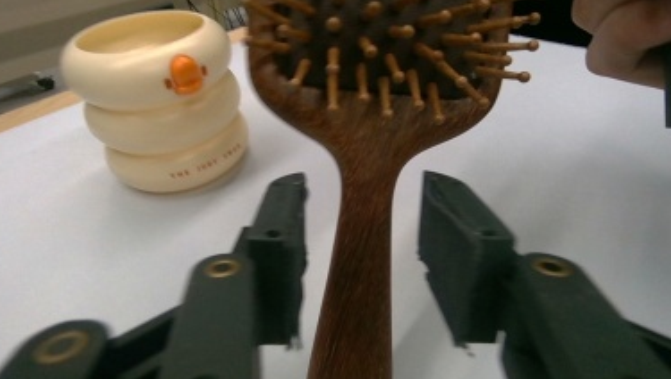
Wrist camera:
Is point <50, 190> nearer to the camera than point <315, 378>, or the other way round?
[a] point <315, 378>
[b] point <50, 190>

a

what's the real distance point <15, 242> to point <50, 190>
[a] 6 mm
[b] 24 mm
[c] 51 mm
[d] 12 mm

c

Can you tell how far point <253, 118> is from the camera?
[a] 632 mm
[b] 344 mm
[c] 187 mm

b

